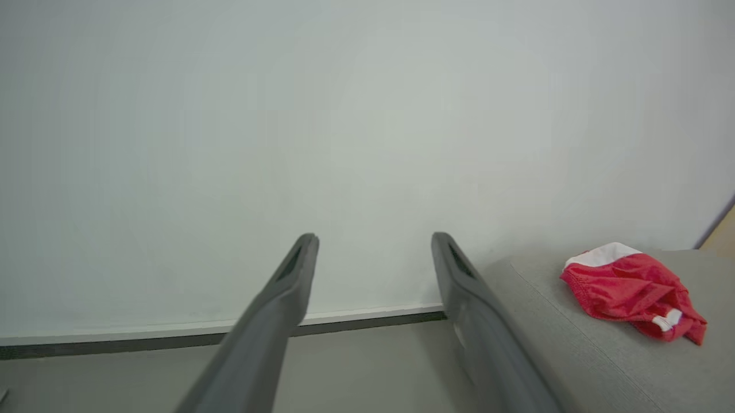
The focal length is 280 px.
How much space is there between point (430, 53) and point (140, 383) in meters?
0.804

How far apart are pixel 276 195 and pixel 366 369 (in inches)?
17.89

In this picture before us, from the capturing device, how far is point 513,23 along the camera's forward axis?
1.539 feet

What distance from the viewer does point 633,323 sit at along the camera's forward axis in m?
0.429

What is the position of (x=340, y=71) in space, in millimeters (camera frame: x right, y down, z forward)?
(-42, -230, 428)

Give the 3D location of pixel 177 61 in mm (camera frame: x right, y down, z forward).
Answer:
(-253, -213, 360)

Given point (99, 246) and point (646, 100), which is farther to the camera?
point (646, 100)

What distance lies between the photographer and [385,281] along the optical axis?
69.4 cm

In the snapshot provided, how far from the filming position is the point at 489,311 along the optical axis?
0.235 ft

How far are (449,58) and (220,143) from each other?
40.2 cm

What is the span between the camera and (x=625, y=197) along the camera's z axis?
820mm

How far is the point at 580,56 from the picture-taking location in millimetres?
539

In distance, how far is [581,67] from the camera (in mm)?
554

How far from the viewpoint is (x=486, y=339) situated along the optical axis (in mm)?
66

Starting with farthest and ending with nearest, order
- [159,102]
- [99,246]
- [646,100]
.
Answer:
1. [646,100]
2. [99,246]
3. [159,102]

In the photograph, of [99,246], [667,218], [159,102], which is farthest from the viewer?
[667,218]

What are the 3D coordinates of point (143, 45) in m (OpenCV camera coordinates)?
(-0.287, -0.225, 0.340)

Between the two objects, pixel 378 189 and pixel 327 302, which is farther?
pixel 327 302

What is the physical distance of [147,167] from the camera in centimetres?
40.9

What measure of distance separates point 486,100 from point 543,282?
36.8 cm

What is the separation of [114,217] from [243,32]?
34.8 cm

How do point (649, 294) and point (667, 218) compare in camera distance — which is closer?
point (649, 294)

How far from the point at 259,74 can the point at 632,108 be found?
848mm
